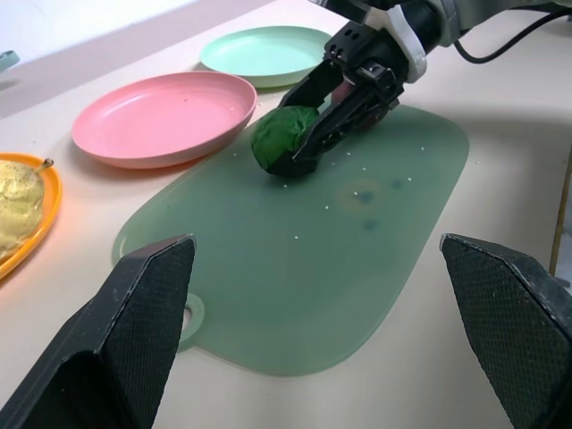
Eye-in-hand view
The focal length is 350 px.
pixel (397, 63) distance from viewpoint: 10.3 in
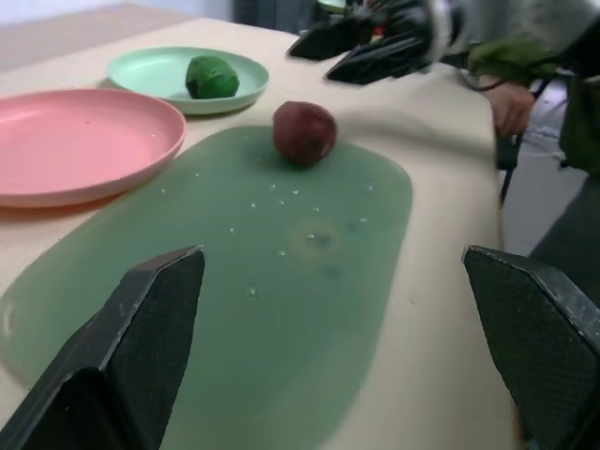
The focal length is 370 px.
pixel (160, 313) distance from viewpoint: 2.8 in
